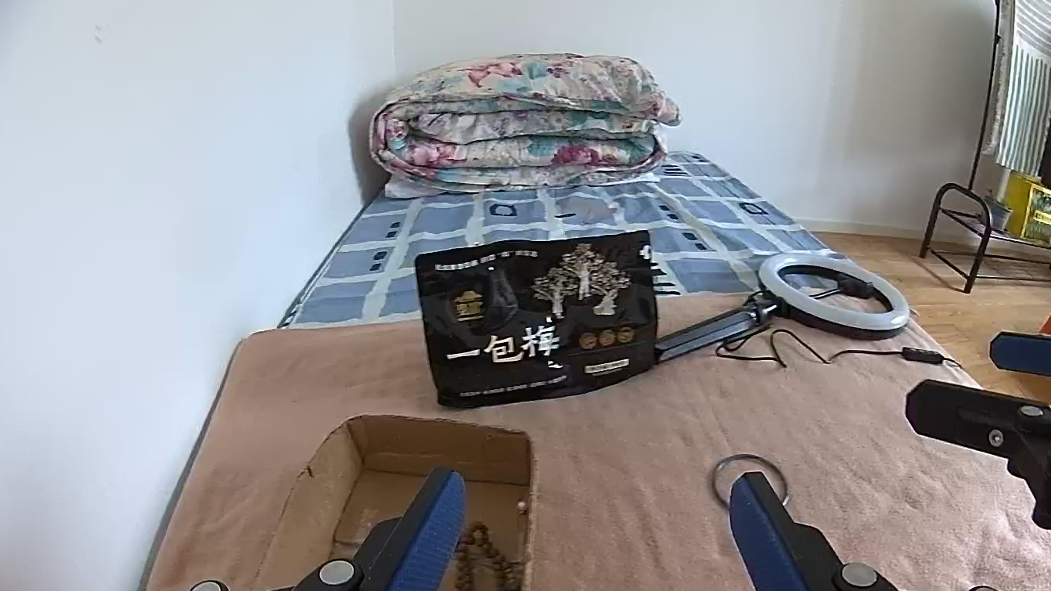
Along its longest axis, the black snack bag measures 0.23 meters.
Of the floral quilt at 523,118 and the black snack bag, the more distant from the viewpoint is the floral quilt.
Measured across, the black snack bag comes to 0.16 meters.
